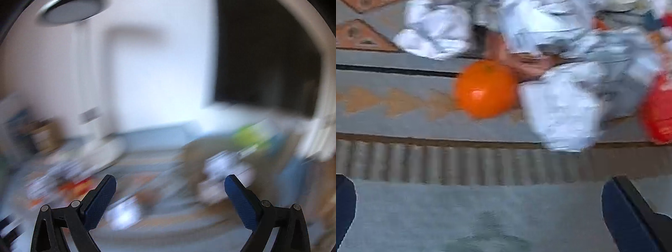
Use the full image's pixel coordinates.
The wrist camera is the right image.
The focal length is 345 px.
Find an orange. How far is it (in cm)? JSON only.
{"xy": [486, 88], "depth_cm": 20.8}
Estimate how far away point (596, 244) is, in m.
0.17
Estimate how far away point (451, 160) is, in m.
0.19
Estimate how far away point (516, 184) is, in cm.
19.0
